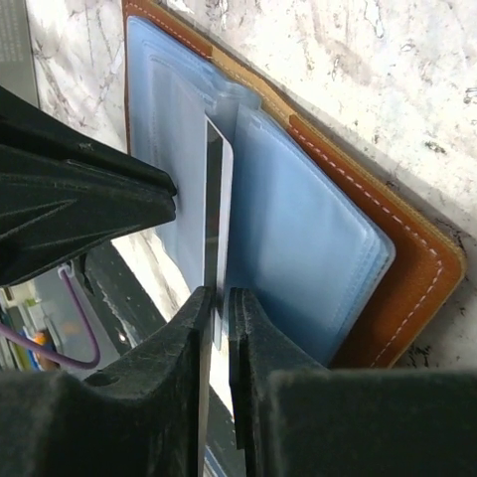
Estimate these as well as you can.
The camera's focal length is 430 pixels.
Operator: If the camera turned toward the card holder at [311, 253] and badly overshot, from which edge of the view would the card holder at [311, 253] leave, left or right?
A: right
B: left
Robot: B: left
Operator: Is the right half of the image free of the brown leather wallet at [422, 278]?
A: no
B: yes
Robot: A: no
